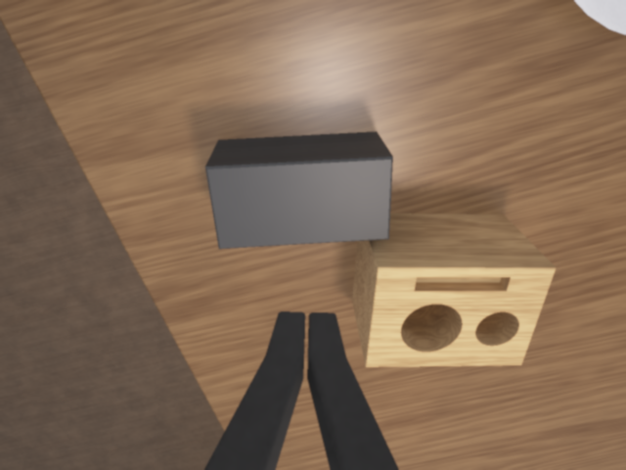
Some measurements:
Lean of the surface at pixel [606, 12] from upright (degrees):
63
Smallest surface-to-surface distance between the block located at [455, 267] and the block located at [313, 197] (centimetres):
0.7
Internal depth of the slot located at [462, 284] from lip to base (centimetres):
0.9
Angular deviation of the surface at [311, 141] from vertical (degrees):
0
